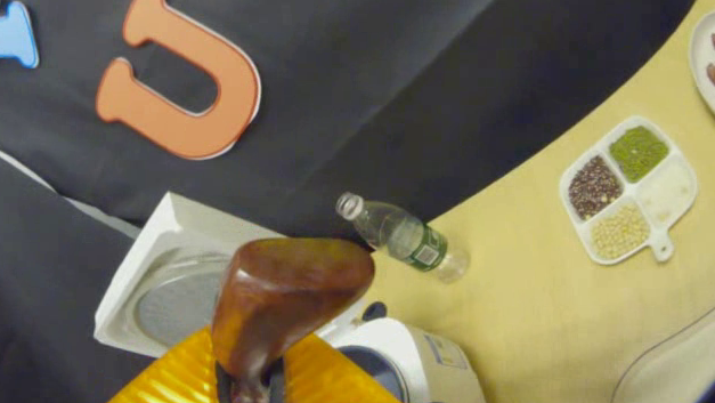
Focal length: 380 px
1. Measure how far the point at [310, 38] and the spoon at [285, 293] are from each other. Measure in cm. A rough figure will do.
About 48 cm apart.
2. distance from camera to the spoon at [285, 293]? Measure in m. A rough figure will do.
0.07 m, roughly.
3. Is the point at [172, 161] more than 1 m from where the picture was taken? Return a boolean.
False
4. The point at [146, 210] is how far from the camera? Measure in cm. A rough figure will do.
Somewhere near 62 cm.
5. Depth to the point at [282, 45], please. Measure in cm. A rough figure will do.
I'd say 47 cm.
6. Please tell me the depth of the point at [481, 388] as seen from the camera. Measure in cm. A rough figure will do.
Around 38 cm.
